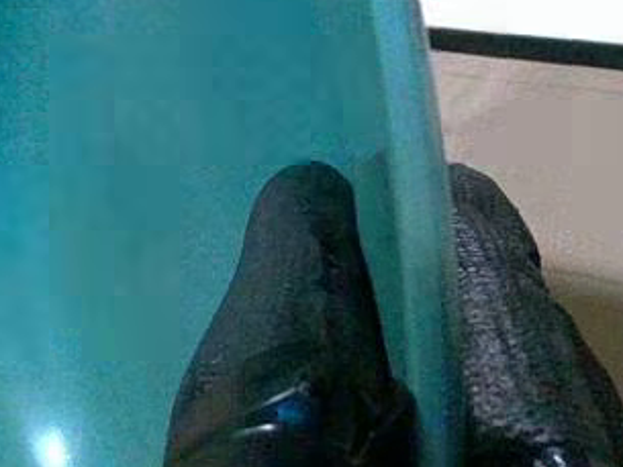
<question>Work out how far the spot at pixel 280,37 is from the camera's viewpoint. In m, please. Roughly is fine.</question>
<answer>About 0.11 m.</answer>
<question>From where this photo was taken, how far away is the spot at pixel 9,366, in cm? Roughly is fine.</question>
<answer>Depth: 20 cm.</answer>
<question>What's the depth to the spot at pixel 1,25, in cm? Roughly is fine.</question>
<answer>Roughly 18 cm.</answer>
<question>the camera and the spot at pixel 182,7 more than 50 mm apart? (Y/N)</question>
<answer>Y</answer>
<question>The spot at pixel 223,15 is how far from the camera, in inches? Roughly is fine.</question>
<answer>The camera is 5 in from the spot at pixel 223,15.</answer>
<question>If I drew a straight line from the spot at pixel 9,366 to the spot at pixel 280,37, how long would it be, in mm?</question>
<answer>~131 mm</answer>
